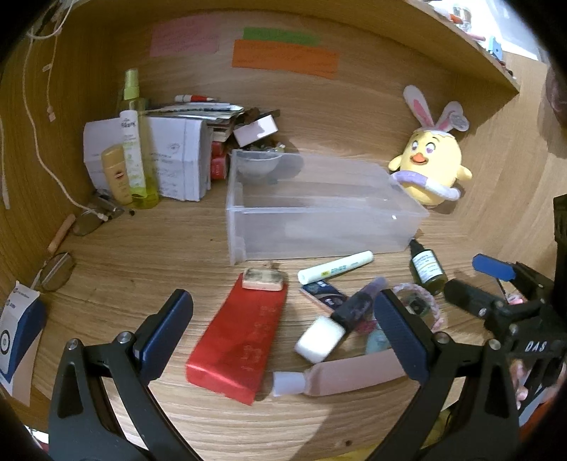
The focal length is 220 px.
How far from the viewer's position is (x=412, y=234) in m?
0.272

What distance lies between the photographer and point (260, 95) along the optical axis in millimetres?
373

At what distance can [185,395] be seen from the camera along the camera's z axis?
12.3 centimetres

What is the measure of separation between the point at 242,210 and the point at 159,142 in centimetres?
19.5

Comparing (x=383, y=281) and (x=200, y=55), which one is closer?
(x=383, y=281)

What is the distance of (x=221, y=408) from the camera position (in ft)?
0.397

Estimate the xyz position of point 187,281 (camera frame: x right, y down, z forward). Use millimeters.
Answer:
(-103, 56, 214)

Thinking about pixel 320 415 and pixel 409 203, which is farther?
pixel 409 203

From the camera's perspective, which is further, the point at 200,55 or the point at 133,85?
the point at 200,55

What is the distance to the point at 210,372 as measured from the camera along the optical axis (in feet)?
0.399

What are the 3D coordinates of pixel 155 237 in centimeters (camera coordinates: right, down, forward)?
(-17.2, 1.0, 25.6)

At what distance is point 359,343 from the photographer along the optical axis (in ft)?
0.592

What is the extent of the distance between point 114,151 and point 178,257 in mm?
192

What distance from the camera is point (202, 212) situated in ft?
1.020

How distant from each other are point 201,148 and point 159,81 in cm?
23.0

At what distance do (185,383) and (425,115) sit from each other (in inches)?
23.92

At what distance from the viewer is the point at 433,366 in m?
0.049

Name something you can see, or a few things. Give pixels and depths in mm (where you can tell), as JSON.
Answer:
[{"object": "yellow chick plush", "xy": [431, 163], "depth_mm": 353}, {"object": "red box", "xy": [240, 337], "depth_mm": 156}, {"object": "clear plastic bin", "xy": [319, 209]}, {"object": "white-green tube", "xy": [335, 271], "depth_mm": 231}, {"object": "pink tube", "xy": [340, 378], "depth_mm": 140}, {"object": "dark green bottle", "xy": [427, 270], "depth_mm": 221}]
